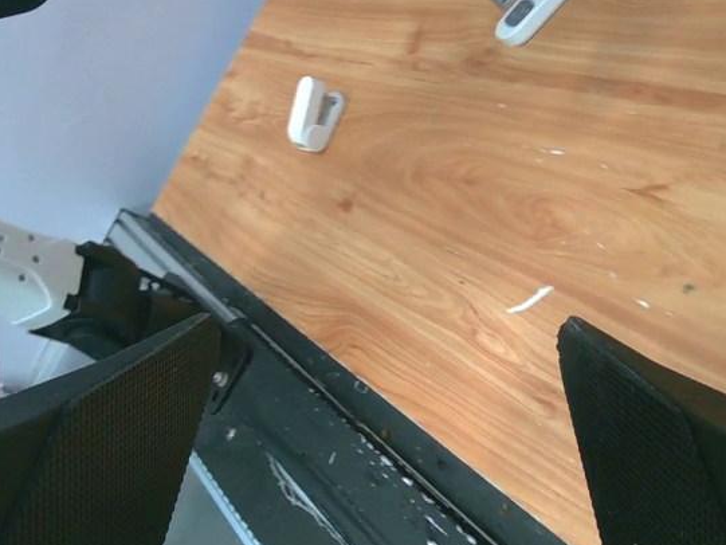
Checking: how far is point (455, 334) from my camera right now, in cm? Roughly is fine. 40 cm.
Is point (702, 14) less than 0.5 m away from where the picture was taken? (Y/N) Y.
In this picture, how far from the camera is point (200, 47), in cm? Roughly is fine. 80 cm.
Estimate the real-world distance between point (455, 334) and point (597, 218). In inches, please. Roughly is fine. 5 in.
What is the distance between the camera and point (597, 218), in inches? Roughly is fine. 14 in.
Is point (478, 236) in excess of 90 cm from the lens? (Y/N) N.
